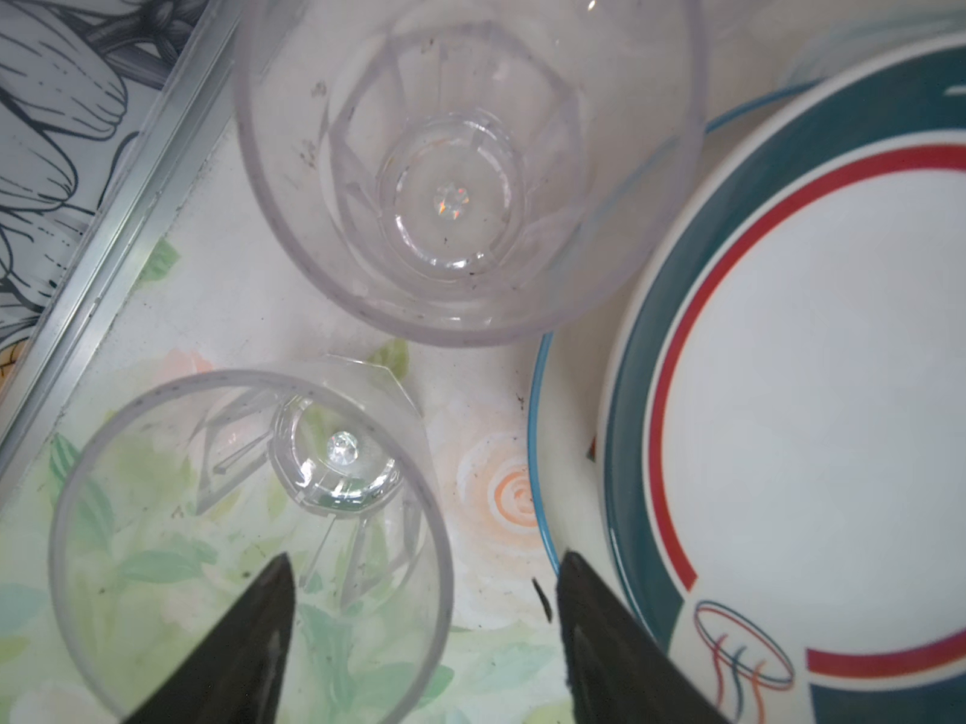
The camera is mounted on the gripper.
In the gripper's forward direction, the gap from the tips to the metal frame rail at pixel (70, 300) measures 14.5 centimetres.
The teal-and-red rimmed plate at pixel (837, 375) sits 15.4 centimetres from the gripper's fingertips.
Lining the jaws up with the metal frame rail at pixel (70, 300) requires a translation of 18.8 centimetres left and 1.2 centimetres up.
